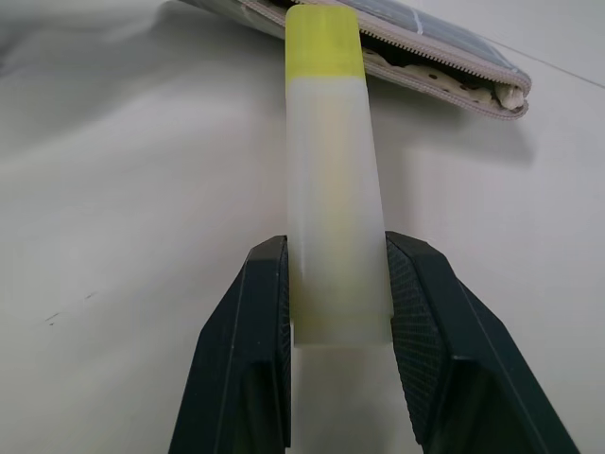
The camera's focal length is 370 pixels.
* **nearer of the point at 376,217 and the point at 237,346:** The point at 237,346.
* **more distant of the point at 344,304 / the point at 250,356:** The point at 344,304.
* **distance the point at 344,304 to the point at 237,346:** 2.9 centimeters.
